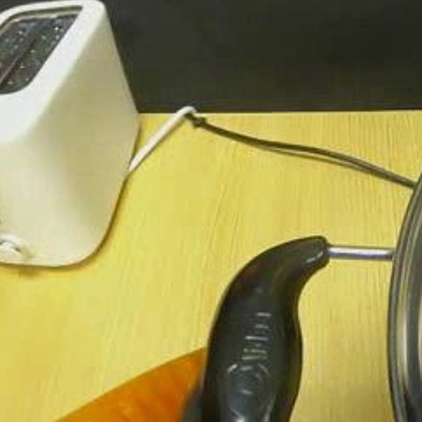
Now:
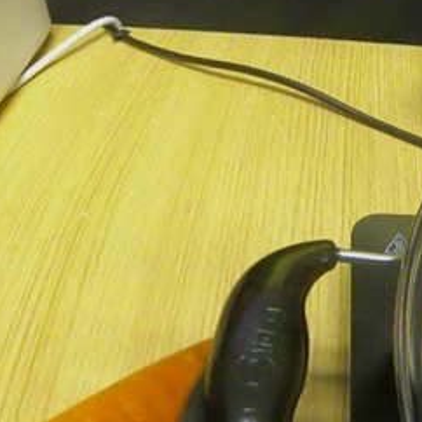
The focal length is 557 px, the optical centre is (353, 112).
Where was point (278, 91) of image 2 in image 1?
[336, 165]
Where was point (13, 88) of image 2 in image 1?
[125, 177]
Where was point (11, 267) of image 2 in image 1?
[171, 321]
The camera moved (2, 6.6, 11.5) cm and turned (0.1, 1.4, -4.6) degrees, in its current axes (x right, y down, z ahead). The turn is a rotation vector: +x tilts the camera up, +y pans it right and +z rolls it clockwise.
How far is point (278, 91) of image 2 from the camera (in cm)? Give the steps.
Match in image 1: (336, 165)
Lens distortion: too large to triangulate
Depth ≈ 36.3 cm
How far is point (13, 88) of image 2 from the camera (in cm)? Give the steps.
Match in image 1: (125, 177)
Lens distortion: too large to triangulate
Depth ≈ 33.9 cm
